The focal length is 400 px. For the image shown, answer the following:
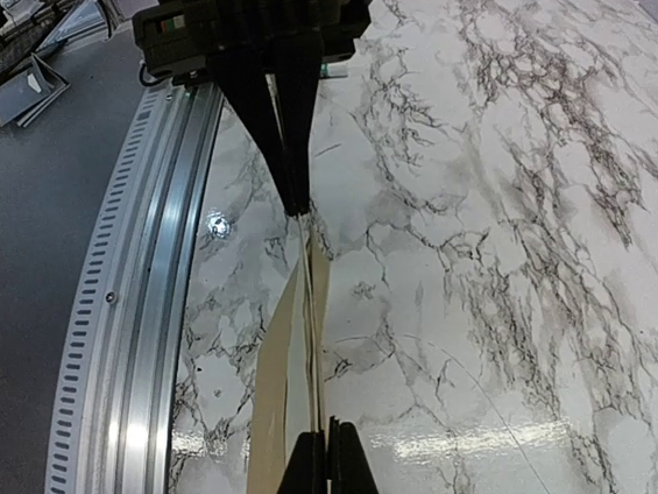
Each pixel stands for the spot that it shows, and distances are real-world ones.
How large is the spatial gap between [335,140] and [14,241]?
1.342ft

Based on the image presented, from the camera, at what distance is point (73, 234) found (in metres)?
0.379

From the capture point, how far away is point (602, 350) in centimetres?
25.0

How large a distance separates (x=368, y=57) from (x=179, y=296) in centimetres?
34.8

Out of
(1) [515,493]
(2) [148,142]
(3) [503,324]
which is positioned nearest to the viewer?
(1) [515,493]

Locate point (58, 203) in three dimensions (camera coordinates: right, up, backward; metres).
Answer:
(-0.327, 0.053, -0.411)

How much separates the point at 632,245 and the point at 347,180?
0.880ft

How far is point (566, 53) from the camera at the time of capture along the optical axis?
0.422 meters

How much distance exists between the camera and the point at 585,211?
1.013 ft

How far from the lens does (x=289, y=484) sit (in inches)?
2.75

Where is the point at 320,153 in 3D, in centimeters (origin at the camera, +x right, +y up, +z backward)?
(-0.8, 9.0, -37.9)

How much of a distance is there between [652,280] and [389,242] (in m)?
0.238

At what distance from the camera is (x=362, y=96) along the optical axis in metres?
0.415

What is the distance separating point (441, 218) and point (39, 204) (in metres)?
0.472

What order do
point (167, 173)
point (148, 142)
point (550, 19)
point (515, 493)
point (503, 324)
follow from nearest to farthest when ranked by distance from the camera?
1. point (515, 493)
2. point (503, 324)
3. point (167, 173)
4. point (148, 142)
5. point (550, 19)

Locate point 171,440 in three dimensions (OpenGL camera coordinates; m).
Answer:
(-0.116, -0.146, -0.262)

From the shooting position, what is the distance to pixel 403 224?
32.7cm

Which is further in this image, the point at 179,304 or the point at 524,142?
the point at 524,142

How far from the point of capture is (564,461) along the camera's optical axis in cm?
21.7

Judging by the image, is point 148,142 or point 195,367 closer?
point 195,367

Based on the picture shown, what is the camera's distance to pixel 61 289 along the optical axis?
1.134 ft

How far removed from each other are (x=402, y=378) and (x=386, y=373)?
1.2 centimetres
